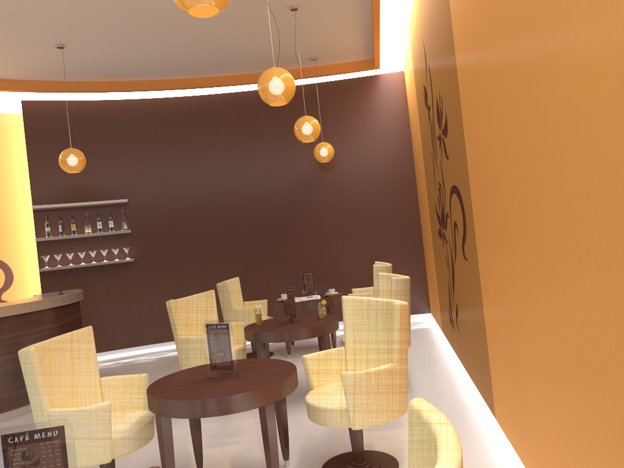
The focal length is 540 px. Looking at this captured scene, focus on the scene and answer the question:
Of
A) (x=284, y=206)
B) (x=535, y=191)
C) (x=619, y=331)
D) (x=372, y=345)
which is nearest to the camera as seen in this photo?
(x=619, y=331)

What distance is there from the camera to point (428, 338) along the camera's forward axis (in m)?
6.87

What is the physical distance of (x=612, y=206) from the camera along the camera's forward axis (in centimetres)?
146

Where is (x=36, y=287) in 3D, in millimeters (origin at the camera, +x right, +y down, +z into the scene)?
(-4198, 823, 8245)

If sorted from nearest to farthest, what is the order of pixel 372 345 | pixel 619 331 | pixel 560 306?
1. pixel 619 331
2. pixel 560 306
3. pixel 372 345

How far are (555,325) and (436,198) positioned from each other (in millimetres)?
3769

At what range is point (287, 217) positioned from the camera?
8363 millimetres

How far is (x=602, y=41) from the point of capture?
1406 millimetres

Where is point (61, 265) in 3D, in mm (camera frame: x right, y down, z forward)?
(-3582, 448, 7721)

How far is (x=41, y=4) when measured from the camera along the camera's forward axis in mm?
5309

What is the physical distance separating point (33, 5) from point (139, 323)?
4518mm

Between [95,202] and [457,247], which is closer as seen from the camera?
[457,247]

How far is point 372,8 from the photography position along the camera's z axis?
5969 millimetres

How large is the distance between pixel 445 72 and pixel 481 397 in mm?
2597

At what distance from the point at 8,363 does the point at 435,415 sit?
17.1ft

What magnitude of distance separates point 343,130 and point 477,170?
5.19 metres

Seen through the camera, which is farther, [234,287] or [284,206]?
[284,206]

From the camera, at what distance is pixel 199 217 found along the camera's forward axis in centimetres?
829

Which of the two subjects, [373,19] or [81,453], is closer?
[81,453]

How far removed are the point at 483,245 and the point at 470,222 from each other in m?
0.41

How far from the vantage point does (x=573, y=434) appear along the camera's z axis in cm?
201

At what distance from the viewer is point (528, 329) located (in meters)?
2.50

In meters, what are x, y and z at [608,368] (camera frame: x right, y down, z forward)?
(0.88, 0.40, 1.61)
